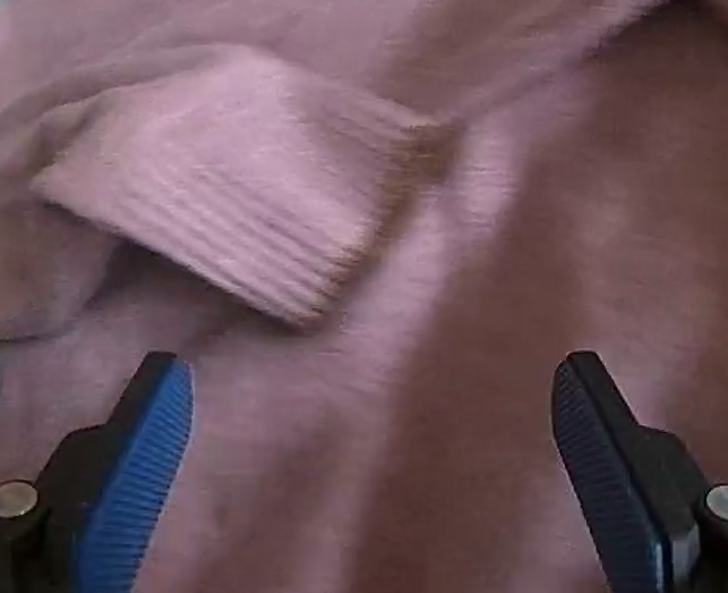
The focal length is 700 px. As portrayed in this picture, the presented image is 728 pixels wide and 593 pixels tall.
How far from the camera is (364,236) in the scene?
17.9 centimetres

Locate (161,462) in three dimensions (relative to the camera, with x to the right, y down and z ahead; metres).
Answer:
(-0.031, 0.026, 0.101)

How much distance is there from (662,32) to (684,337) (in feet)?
0.256

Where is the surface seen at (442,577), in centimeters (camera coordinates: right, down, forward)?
(1.7, 6.2, 14.2)

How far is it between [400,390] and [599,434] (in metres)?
0.077

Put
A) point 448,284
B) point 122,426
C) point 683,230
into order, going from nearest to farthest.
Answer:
point 122,426, point 683,230, point 448,284

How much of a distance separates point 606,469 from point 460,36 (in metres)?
0.128

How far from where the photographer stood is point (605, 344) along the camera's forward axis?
5.53 inches

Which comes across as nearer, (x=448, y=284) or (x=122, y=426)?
(x=122, y=426)

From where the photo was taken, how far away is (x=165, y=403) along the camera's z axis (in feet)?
0.342

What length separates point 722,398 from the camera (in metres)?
0.122

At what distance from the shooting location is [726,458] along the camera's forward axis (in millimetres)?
117

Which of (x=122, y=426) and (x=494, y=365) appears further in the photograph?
(x=494, y=365)

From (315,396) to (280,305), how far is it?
2.6cm

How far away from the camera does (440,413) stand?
15.8 cm

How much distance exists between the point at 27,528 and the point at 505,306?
0.115 meters

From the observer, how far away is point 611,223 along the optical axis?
148mm

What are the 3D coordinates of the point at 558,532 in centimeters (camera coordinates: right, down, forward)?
(3.9, 4.9, 13.2)

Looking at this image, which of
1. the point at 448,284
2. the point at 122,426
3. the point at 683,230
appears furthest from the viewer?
the point at 448,284

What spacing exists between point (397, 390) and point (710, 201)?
8.4cm

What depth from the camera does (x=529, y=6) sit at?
0.164 metres

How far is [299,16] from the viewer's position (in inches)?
8.31
